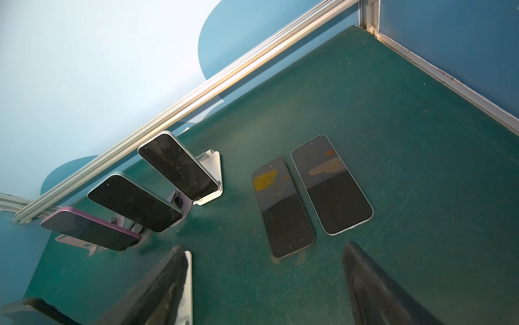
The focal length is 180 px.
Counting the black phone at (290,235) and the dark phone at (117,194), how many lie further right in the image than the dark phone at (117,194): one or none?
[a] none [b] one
[b]
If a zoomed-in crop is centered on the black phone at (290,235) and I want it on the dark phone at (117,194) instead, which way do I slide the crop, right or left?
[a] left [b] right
[a]
